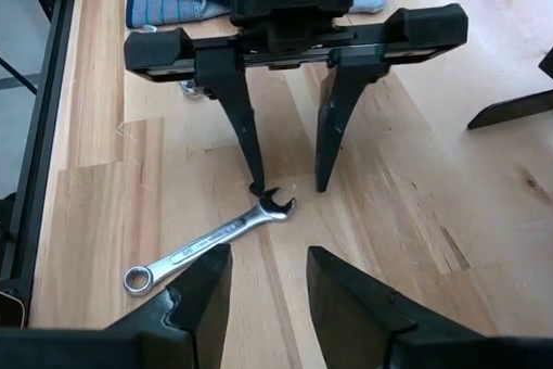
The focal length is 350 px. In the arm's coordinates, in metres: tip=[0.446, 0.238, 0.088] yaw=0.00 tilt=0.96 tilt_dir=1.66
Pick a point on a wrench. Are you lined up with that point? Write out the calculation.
Wrench: at (268, 212)
Where the gripper would land if lowered vertically: (278, 323)
Gap right in the picture ≈ -0.002 m
Gap up in the picture ≈ 0.066 m
Picture right, in the arm's axes = (cos(yaw), sin(yaw)) = (cos(0.00), sin(0.00)) = (1.000, 0.000)
Picture up, in the arm's axes = (-sin(yaw), cos(yaw)) = (0.000, 1.000)
Move = gap right × picture right + gap up × picture up = -0.002 × (1.000, 0.000) + 0.066 × (0.000, 1.000) = (-0.002, 0.066) m
Target = tip + move = (0.446, 0.238) + (-0.002, 0.066) = (0.444, 0.304) m
Distance to move = √((-0.002)² + 0.066²) = 0.066 m
Lined up (within 0.02 m)? 0.066 ≥ 0.02, so no
